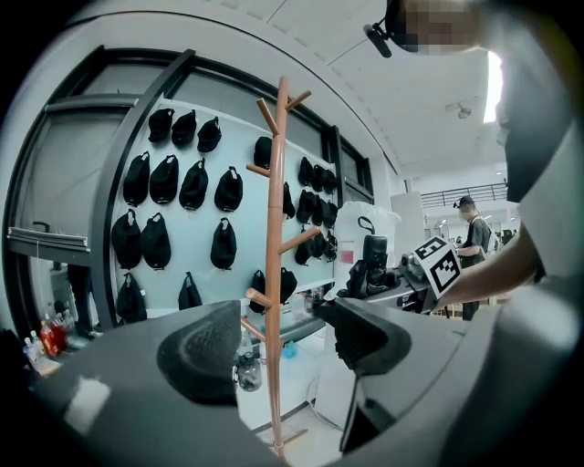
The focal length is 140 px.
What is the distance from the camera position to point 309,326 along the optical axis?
3.489 feet

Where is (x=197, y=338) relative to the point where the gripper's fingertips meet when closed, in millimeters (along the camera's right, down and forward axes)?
(-55, 0, -60)

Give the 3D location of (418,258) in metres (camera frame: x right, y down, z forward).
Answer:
(0.220, 0.046, 0.189)

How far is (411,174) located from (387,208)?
1.75 metres

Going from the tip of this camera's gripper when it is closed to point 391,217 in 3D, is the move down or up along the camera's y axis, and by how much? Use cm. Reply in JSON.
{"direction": "up", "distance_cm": 11.9}

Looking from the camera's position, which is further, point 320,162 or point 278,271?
point 320,162

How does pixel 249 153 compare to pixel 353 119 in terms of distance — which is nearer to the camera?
pixel 249 153

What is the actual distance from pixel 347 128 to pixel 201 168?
1.79m

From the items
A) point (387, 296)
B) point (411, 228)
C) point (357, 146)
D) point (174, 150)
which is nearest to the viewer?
point (387, 296)

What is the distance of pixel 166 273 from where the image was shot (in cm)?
53.1

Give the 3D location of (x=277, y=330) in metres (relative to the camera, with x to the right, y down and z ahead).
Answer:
(-0.032, 0.218, 0.267)

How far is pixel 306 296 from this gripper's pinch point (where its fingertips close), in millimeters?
1199

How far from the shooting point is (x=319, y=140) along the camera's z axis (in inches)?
57.72

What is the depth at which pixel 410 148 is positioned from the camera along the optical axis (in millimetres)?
1913

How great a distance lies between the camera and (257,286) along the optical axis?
779mm

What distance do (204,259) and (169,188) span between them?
0.41 meters

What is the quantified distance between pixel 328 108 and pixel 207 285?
1.97 metres

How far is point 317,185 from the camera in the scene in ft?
3.96

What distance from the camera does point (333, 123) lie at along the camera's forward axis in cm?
141.1

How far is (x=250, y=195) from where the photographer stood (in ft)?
2.76

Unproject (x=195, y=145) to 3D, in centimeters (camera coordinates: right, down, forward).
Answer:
(-56.6, -51.2, 62.9)

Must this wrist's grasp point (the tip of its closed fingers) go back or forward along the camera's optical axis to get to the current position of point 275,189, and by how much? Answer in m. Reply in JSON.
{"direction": "forward", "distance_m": 0.182}

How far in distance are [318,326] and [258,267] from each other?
818mm

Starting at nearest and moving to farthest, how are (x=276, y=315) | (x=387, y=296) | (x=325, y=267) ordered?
(x=387, y=296)
(x=276, y=315)
(x=325, y=267)

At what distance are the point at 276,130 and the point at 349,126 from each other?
1.78 m

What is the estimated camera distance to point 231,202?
718mm

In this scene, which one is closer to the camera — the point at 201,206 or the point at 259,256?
the point at 201,206
